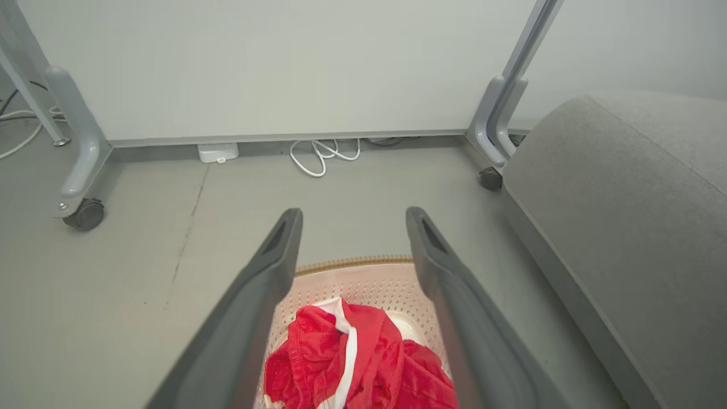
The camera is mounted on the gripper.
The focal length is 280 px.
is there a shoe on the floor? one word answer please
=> no
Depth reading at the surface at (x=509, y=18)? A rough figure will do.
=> It's 61 cm away.
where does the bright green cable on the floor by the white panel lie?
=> the cable there is white, not green, and it's under the panel's bottom edge
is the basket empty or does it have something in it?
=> it has some crumpled fabric in it.
